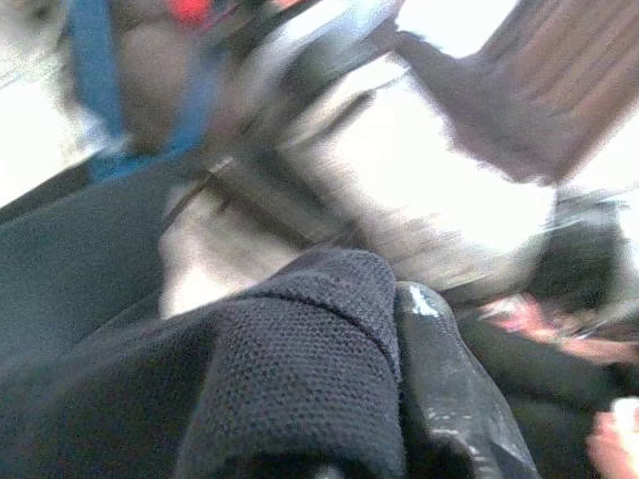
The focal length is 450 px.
How far is pixel 637,389 from me, looking through this camera (millimetres)? Answer: Approximately 903 mm
Please report the distance between the lens and pixel 483,404. Give it in millimetres. Answer: Approximately 61 mm
Tell me how far into the scene pixel 230,349 sits, measured from the camera. Give it in millimetres. Answer: Approximately 59 mm
What is the distance between pixel 408,293 and pixel 389,308, measured point to point (millimetres)? Answer: Approximately 11 mm
